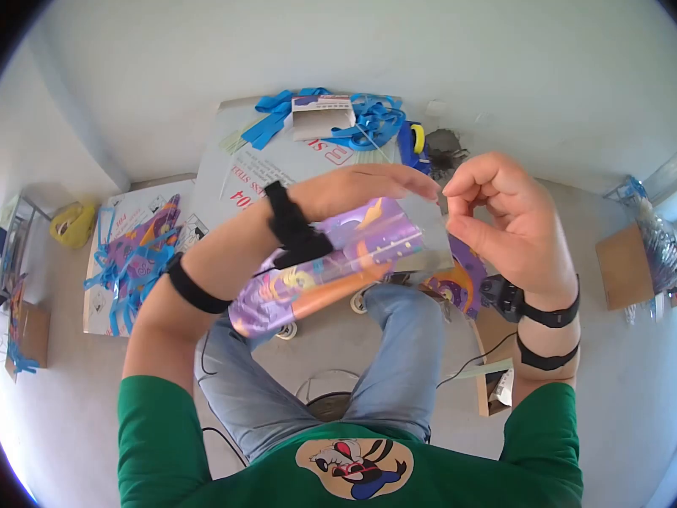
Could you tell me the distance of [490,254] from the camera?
158 mm

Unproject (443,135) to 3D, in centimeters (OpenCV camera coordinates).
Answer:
(53.8, -62.2, 117.9)

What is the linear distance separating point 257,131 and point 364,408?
899 mm

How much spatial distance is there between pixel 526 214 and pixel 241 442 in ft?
2.054

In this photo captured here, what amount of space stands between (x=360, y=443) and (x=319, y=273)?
0.801 ft

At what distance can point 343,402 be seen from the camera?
577 mm

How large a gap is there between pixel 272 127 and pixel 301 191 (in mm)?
735

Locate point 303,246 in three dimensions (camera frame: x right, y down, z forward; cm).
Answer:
(-4.0, -0.9, 29.6)

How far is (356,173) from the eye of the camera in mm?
247

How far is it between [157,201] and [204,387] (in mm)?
1027

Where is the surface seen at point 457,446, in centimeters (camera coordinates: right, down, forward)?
(52.9, 88.2, 85.5)

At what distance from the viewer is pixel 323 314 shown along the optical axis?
1.040 metres

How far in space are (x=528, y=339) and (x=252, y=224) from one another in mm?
334

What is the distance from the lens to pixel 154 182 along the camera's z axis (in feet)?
3.849

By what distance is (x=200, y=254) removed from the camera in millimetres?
233

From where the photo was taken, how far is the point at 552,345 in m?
0.208

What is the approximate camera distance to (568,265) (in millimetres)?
141

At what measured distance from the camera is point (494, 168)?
0.431ft
